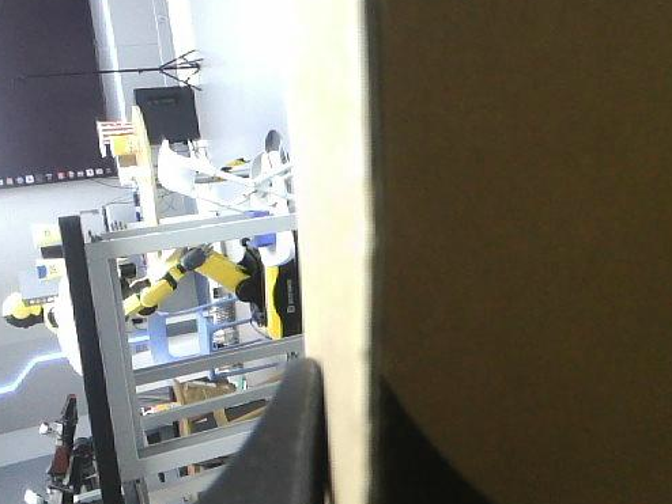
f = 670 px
Q1. Next, the distance between the surface at [284, 397] and the surface at [231, 497].
Options: 4.4 centimeters | 2.5 centimeters | 7.5 centimeters | 1.5 centimeters
A1. 2.5 centimeters

Q2. What's the range from the camera to the surface at [38, 417]?
Options: 246.3 centimeters | 434.1 centimeters | 139.8 centimeters
A2. 434.1 centimeters

Q3. Is the surface at [284, 397] or the surface at [33, 41] the nearer one?
Options: the surface at [33, 41] | the surface at [284, 397]
A3. the surface at [284, 397]

Q4. Calculate the distance from the surface at [230, 496] to the surface at [38, 417].
Options: 866.3 centimeters | 477.5 centimeters | 1571.9 centimeters
A4. 477.5 centimeters

Q5. Could you figure out which of the surface at [106, 78] and the surface at [231, 497] is farther away?
Options: the surface at [231, 497] | the surface at [106, 78]
A5. the surface at [106, 78]

Q6. please estimate depth for the surface at [257, 472]
Options: 3.8 centimeters | 1.8 centimeters | 8.2 centimeters | 0.9 centimeters
A6. 8.2 centimeters

